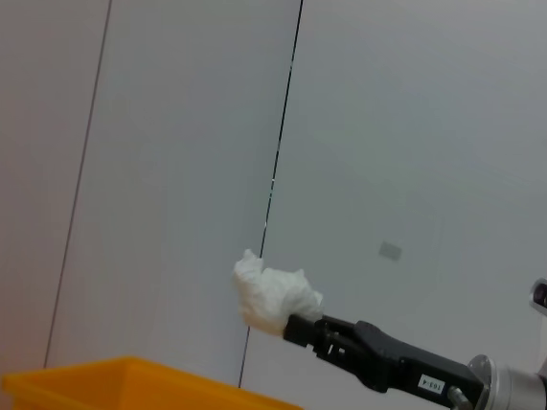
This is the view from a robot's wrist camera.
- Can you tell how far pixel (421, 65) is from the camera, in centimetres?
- 85.1 cm from the camera.
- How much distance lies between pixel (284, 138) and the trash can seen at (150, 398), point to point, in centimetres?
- Somewhere around 49.9 cm.
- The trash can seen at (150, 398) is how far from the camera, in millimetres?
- That's 521 mm.
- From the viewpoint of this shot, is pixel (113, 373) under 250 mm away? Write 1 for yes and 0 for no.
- 0
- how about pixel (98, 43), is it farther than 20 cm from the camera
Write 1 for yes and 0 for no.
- 1
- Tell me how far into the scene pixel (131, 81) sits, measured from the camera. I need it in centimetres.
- Somewhere near 59.3 cm.
